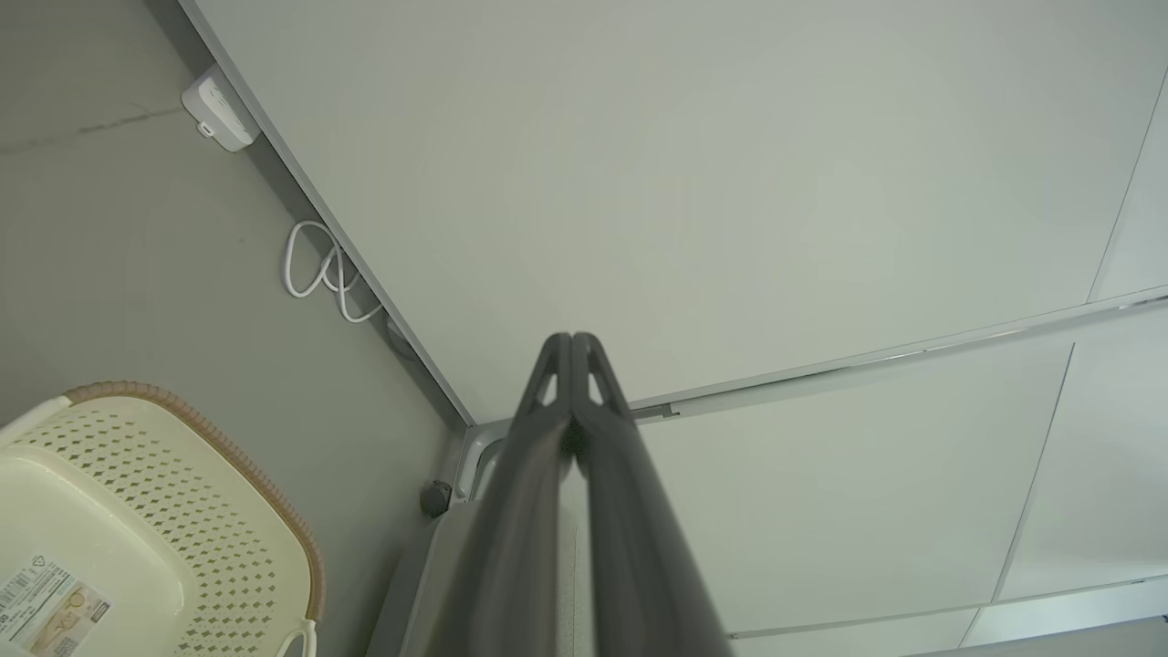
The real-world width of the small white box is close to 69 mm.
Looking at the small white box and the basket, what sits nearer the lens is the basket.
